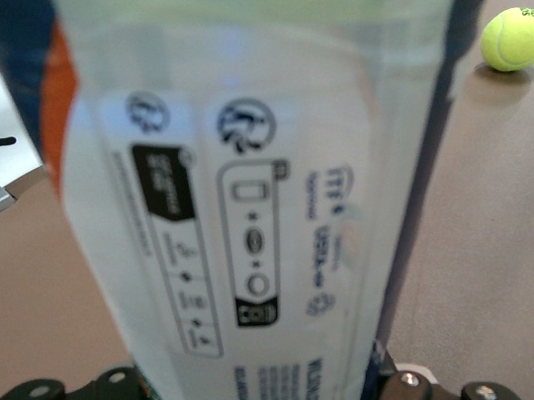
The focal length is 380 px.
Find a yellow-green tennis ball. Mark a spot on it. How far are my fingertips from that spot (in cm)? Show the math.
Where the fingertips would meet: pixel (271, 352), depth ≈ 16.4 cm
Yellow-green tennis ball: pixel (515, 38), depth ≈ 39.7 cm
Forward = object depth - fingertip depth = 39.7 - 16.4 = 23.3 cm
Right of the fingertips ≈ 24.0 cm
Down from the fingertips ≈ -24.0 cm
Distance = sqrt(forward^2 + right^2 + down^2) = sqrt(23.3^2 + 24.0^2 + (-24.0)^2) = 41.2 cm
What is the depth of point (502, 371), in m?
0.20
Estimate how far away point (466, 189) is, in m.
0.31
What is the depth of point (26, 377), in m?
0.22
